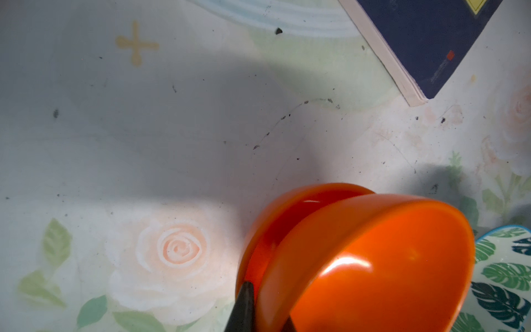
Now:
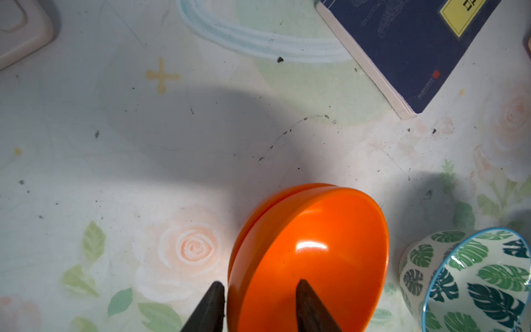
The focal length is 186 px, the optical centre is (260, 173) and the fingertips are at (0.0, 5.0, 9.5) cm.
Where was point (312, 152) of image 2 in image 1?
[313, 141]
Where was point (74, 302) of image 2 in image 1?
[35, 314]
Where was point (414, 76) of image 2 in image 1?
[427, 56]
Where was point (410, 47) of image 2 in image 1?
[424, 22]
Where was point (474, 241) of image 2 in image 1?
[483, 239]
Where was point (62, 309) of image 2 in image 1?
[21, 322]
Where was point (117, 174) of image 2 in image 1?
[83, 163]
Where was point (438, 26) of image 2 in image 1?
[454, 1]
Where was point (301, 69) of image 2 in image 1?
[303, 43]
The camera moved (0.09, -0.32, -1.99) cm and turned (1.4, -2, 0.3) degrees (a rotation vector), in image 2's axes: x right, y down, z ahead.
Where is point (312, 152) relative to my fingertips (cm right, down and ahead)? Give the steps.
Match in image 1: (313, 141)
Lens distortion: small
With the camera's turn undone = (313, 141) rotated by (-1.4, 2, -0.3) degrees = (320, 145)
Disparity in x = 320 - 312 = 8 px, too small to triangulate
Estimated depth ≈ 17.2 cm
Right of the camera = (x - centre x) × depth / focal length = (312 - 260) × 17.2 / 186 = 4.8 cm
Down from the camera = (y - centre y) × depth / focal length = (152 - 173) × 17.2 / 186 = -1.9 cm
Offset = (right, down, depth) - fingertips = (4.8, -1.9, 17.2) - (0.0, 5.0, 9.5) = (4.8, -6.9, 7.7) cm
Is that point where the fingertips would close? no
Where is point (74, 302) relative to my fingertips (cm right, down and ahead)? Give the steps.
Match in image 1: (35, 314)
Lens distortion: small
With the camera's turn undone = (35, 314) rotated by (-1.4, 2, -0.3) degrees = (47, 317)
Disparity in x = 47 - 74 = -27 px
Pixels from centre = 47 - 260 = -213 px
Depth = (focal length × move right - pixels from centre × move ahead) / disparity = (186 × 0.09 - (-213) × (-1.99)) / (-27) = (16.74 - 423.87) / (-27) = -407.13 / (-27) = 15.1 cm
Right of the camera ≈ -15.2 cm
Down from the camera ≈ 9.8 cm
Offset = (right, down, depth) - fingertips = (-15.2, 9.8, 15.1) - (0.0, 5.0, 9.5) = (-15.2, 4.8, 5.6) cm
Is that point where the fingertips would close? no
